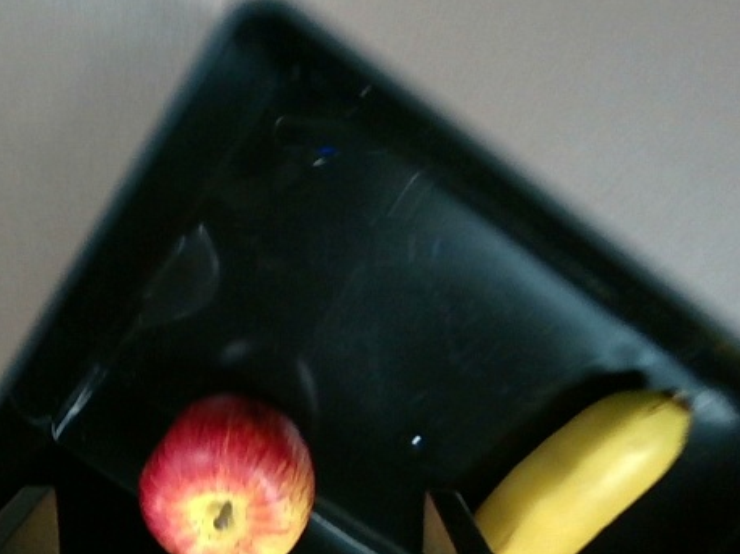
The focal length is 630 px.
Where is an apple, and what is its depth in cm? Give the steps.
Pixel: (225, 485)
Edge pixels: (163, 438), (299, 537)
Apparent span = √((299 - 163)² + (537 - 438)²) = 168 px
Physical span ≈ 6.8 cm
Distance from the camera = focal length × physical span / apparent span = 630 × 6.8 / 168 = 25.5 cm
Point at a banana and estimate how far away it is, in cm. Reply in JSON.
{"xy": [572, 478], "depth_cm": 26.2}
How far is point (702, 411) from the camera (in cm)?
28.5
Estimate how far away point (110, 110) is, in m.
0.28
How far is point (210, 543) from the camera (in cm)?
25.1
